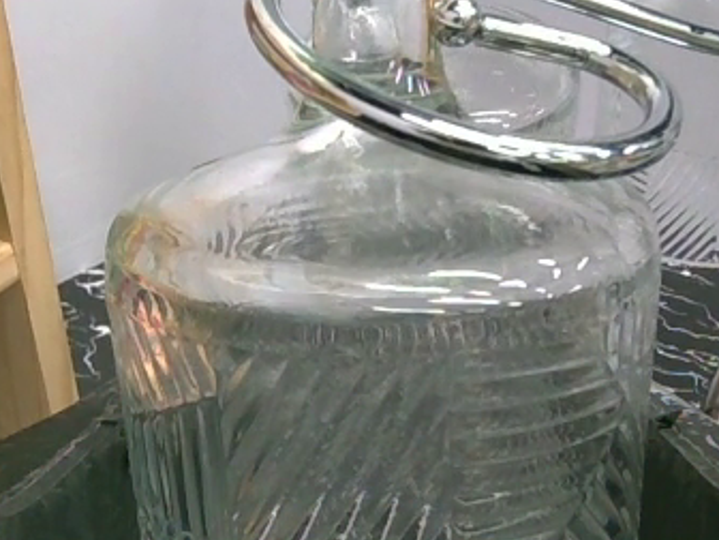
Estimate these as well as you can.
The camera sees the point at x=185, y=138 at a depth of 708 millimetres.
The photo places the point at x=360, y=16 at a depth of 85 millimetres.
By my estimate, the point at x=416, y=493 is 79 millimetres from the camera.
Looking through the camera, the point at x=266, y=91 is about 770 millimetres away.
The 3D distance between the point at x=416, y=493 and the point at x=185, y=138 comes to 661 millimetres.
